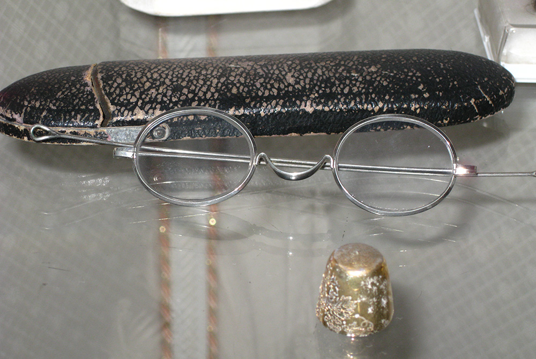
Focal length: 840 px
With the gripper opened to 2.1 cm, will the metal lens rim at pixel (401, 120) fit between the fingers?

No.

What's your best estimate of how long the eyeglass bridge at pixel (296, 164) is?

~2.4 cm.

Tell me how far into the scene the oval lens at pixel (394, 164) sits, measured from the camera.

~27.7 cm.

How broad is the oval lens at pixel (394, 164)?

~3.8 cm.

